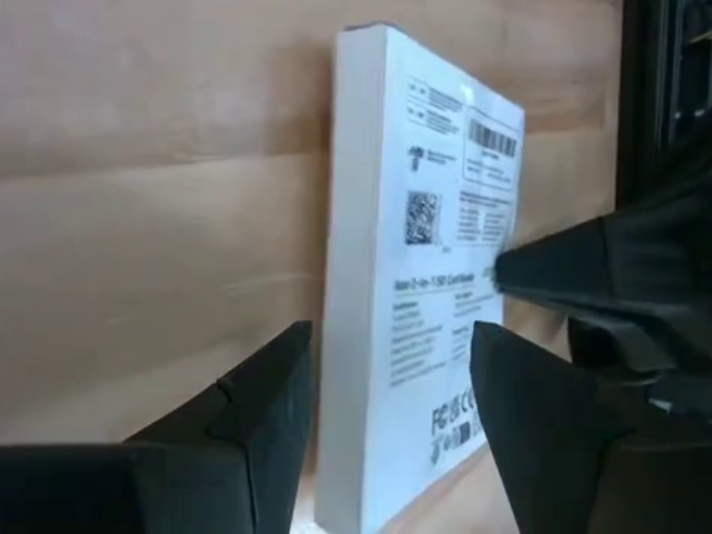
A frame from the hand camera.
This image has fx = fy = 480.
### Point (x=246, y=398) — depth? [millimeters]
The depth of point (x=246, y=398) is 70 mm.

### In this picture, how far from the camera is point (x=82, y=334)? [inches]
Point (x=82, y=334) has a depth from the camera of 2.6 in.

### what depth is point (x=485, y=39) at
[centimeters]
The distance from the camera to point (x=485, y=39) is 15.4 cm.

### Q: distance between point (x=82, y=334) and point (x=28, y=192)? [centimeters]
Measured in 3D, the distance from point (x=82, y=334) to point (x=28, y=192) is 2.1 cm.

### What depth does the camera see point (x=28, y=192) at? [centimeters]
Relative to the camera, point (x=28, y=192) sits at a depth of 6.5 cm.

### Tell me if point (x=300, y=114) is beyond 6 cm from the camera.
yes

